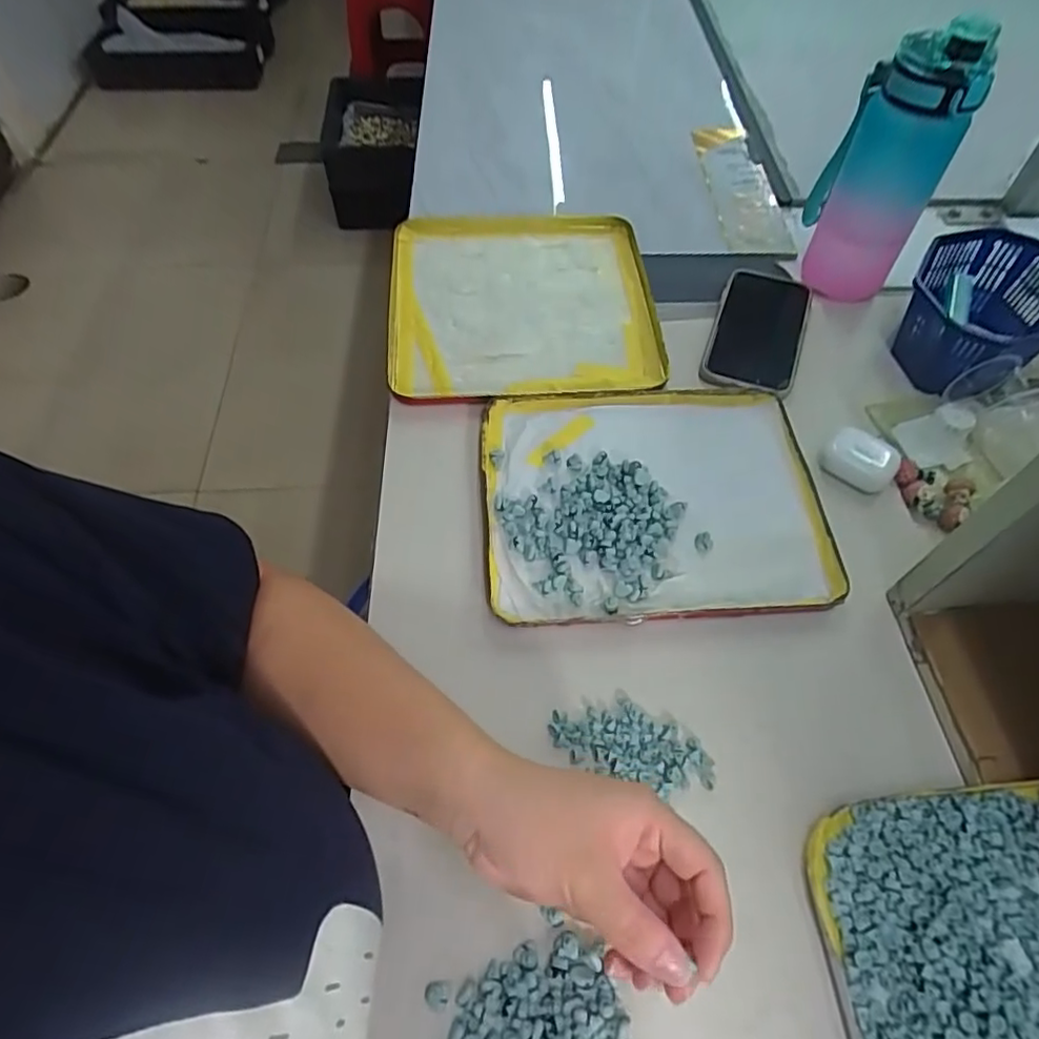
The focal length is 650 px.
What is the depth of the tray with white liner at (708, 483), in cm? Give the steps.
Edge pixels: (483, 518), (820, 499)
Real size ≈ 25.4 cm
Size in the image = sqrt((820 - 483)^2 + (518 - 499)^2) = 338 px
Depth = focal length * real size / size in the image = 650 * 25.4 / 338 = 48.8 cm
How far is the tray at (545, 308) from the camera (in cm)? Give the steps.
Edge pixels: (387, 313), (655, 306)
Real size ≈ 25.0 cm
Size in the image = sqrt((655 - 387)^2 + (313 - 306)^2) = 268 px
Depth = focal length * real size / size in the image = 650 * 25.0 / 268 = 60.6 cm
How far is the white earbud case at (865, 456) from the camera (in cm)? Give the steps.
Edge pixels: (826, 442), (894, 478)
Real size ≈ 6.0 cm
Size in the image = sqrt((894 - 826)^2 + (478 - 442)^2) = 77 px
Depth = focal length * real size / size in the image = 650 * 6.0 / 77 = 50.6 cm
